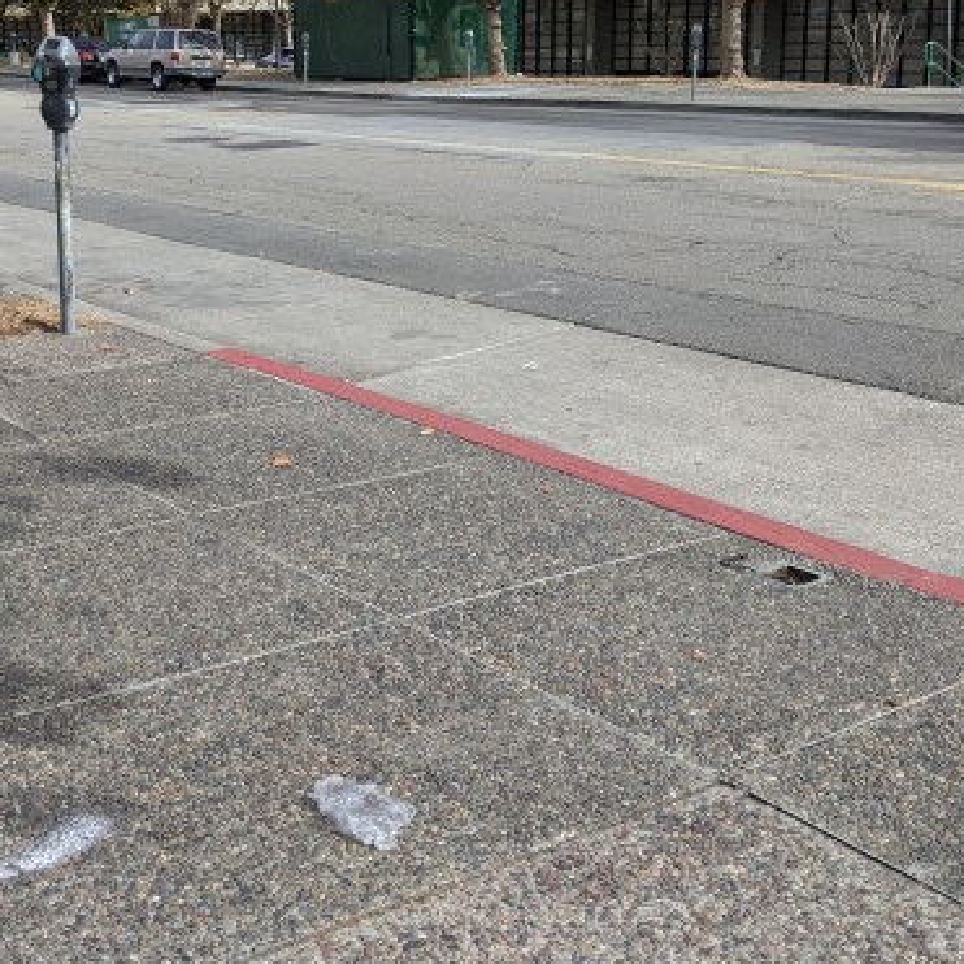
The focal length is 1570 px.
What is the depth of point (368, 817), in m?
3.467
